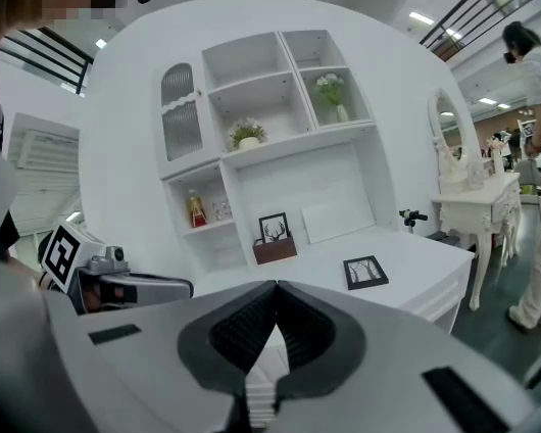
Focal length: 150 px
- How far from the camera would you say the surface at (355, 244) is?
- 63.9 cm.
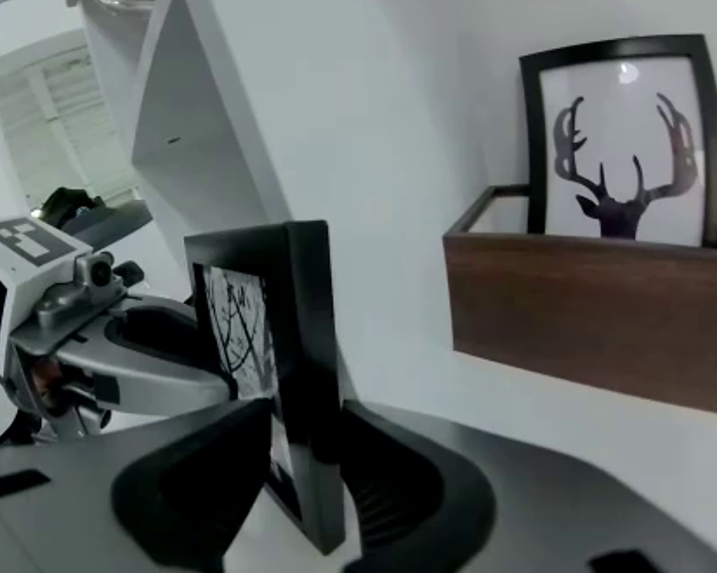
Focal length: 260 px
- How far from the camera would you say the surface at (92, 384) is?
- 9.8 cm.
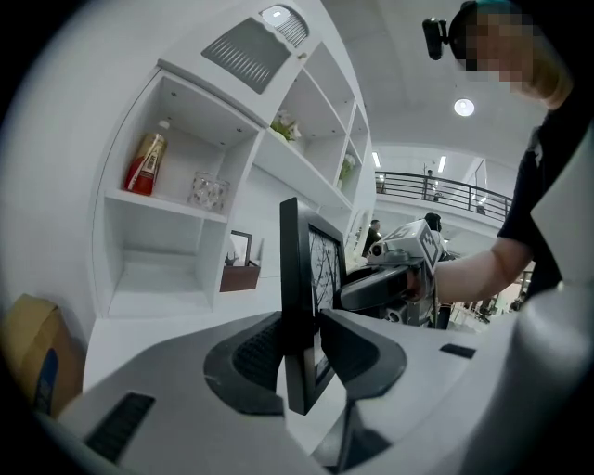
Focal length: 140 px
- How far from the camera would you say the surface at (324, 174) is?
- 64.3 cm.
